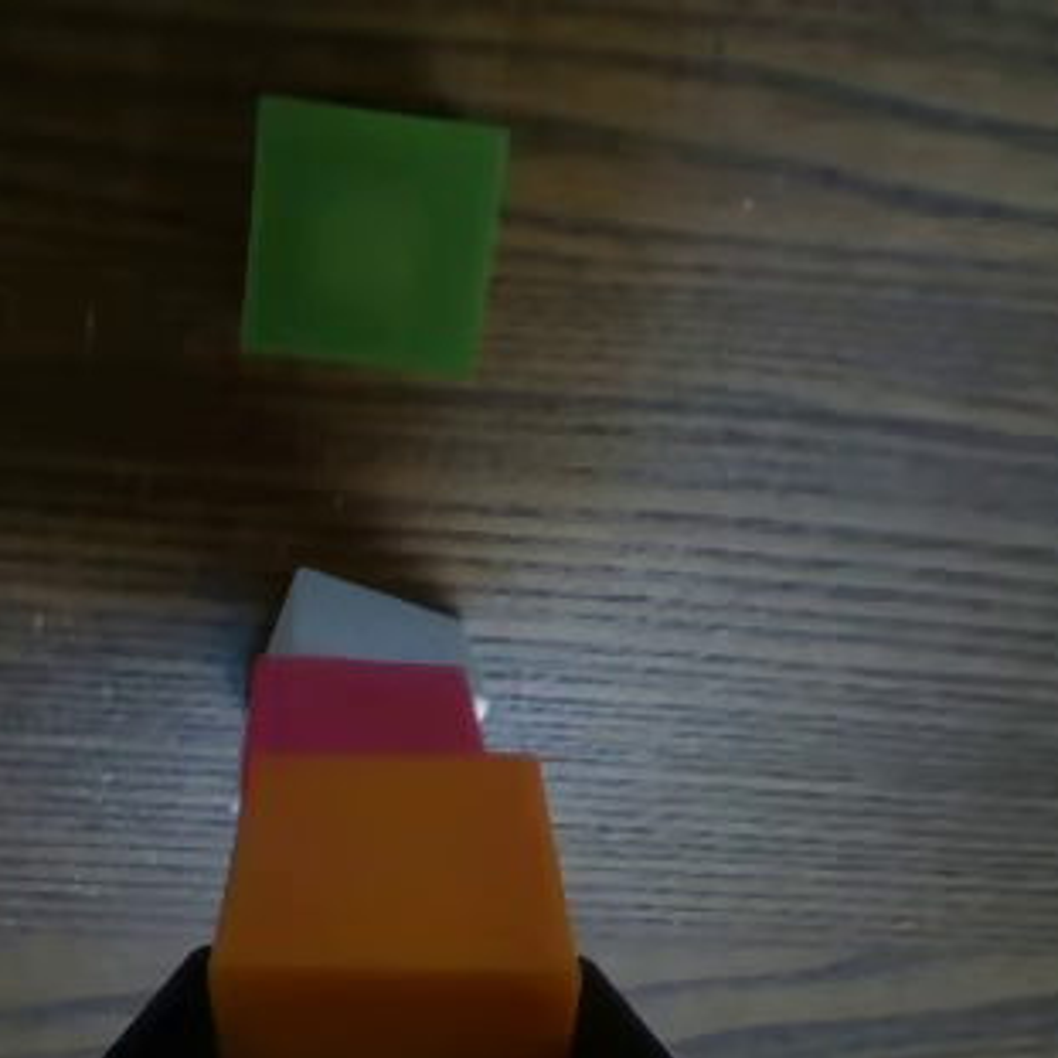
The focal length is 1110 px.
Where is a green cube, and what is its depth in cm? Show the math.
Position in the image: (375, 202)
Endpoints: (356, 361), (385, 114)
Apparent span = sqrt((385 - 356)^2 + (361 - 114)^2) = 249 px
Actual span ≈ 2.5 cm
Depth = focal length * actual span / apparent span = 1110 * 2.5 / 249 = 11.1 cm
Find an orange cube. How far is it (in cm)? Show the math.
Position in the image: (396, 981)
Endpoints: (212, 979), (576, 979)
Apparent span = 576 - 212 = 364 px
Actual span ≈ 2.7 cm
Depth = focal length * actual span / apparent span = 1110 * 2.7 / 364 = 8.2 cm
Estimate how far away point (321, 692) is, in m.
0.13
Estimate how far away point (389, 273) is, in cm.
11.6
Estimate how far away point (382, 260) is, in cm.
11.5
